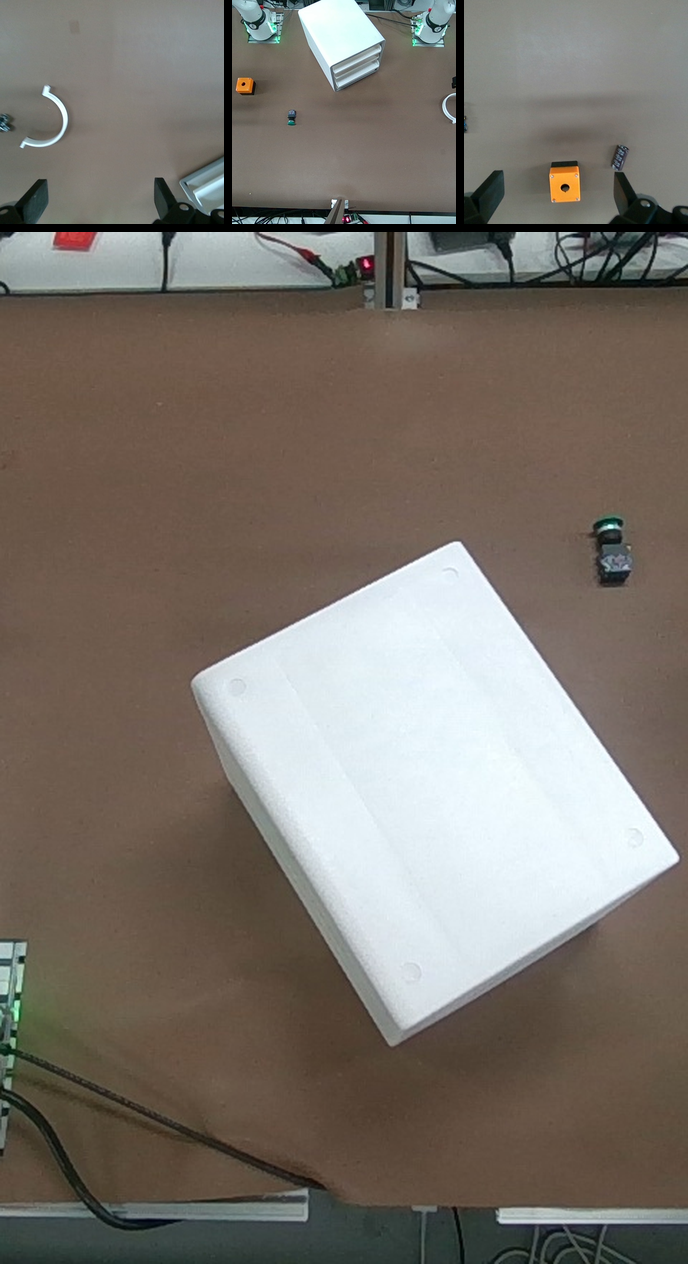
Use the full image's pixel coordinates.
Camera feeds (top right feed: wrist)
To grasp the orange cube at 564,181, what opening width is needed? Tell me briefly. roughly 0.073m
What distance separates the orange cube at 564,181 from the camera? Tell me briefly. I'd estimate 0.453m.
